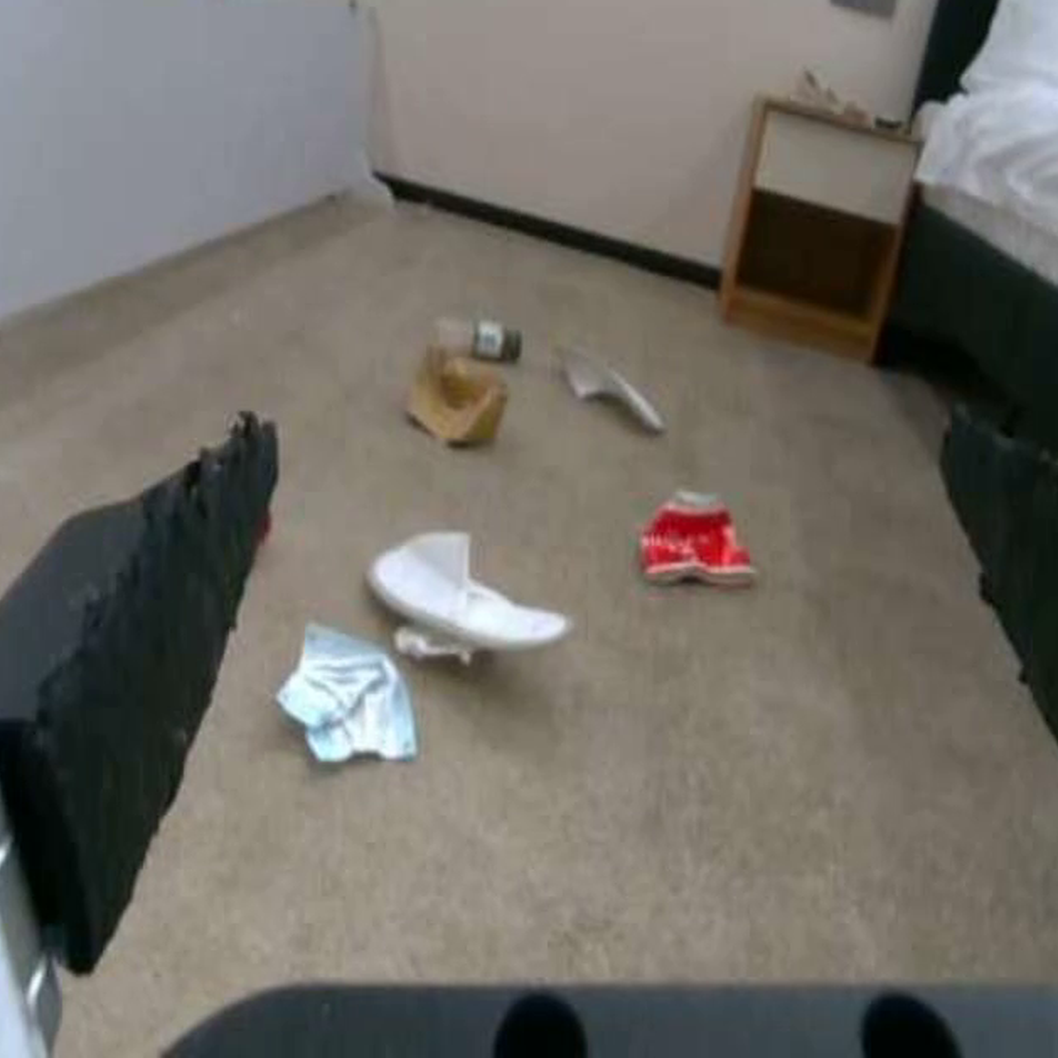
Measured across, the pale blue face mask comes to 11.9 centimeters.
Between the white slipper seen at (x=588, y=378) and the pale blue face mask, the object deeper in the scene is the white slipper.
